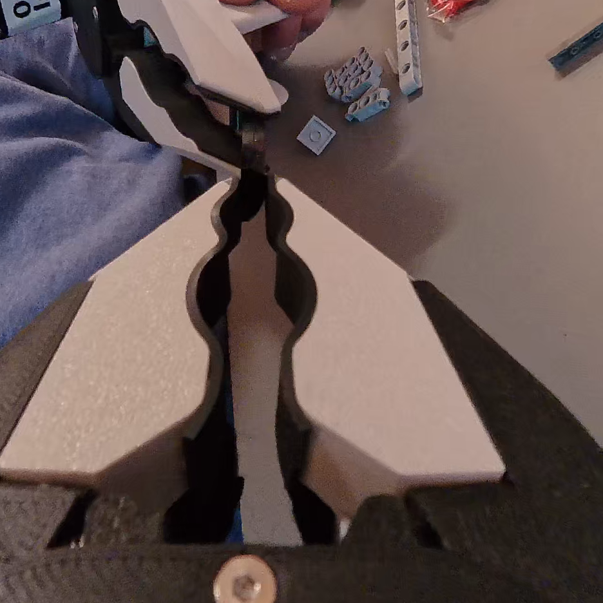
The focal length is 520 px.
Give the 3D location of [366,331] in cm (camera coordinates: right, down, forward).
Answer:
(1.0, 0.4, 8.7)

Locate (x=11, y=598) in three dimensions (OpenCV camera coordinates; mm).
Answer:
(-28, 27, 50)

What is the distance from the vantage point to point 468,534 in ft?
0.210

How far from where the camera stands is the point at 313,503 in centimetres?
21.6

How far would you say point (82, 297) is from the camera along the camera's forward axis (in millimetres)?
87

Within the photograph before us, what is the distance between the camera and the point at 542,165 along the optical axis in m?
0.187

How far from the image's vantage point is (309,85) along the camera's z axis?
0.322 metres

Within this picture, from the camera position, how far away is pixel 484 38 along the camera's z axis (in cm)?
22.5

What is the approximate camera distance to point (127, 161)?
1.208 ft

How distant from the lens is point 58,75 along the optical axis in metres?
0.419

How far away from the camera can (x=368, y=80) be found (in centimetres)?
26.5

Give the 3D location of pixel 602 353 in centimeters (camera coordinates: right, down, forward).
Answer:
(8.3, 1.2, 15.8)
